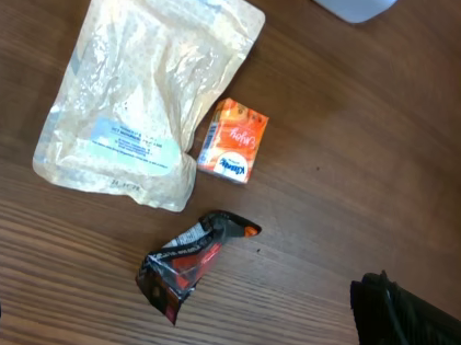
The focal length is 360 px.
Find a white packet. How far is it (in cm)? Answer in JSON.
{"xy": [170, 30], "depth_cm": 32.5}
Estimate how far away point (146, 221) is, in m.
0.353
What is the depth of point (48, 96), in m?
0.313
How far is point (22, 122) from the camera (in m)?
0.306
